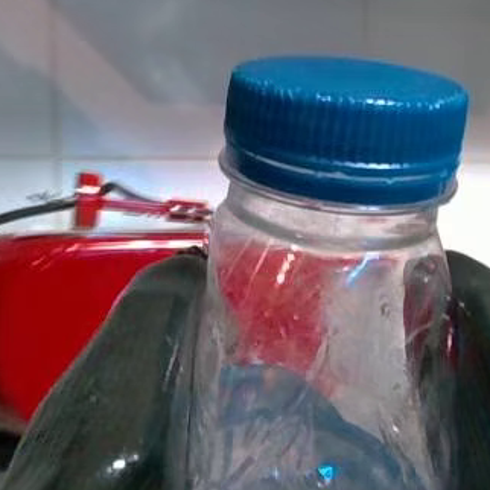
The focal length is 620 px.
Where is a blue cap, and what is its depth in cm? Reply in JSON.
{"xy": [347, 127], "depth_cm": 6.5}
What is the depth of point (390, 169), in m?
0.067
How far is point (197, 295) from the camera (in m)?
0.079
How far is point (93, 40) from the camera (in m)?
0.488
